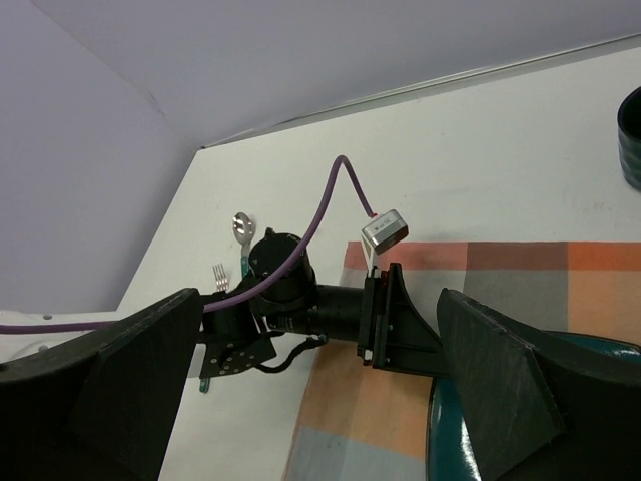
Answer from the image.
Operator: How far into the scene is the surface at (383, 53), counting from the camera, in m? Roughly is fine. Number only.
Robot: 0.66
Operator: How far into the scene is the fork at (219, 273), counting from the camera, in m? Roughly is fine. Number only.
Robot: 0.71
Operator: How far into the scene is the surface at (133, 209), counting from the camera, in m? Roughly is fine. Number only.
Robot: 0.92
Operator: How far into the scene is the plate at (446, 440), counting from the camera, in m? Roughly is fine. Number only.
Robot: 0.37
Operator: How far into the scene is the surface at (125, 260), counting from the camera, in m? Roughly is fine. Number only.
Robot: 0.90
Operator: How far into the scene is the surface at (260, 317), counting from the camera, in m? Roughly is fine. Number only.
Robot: 0.39
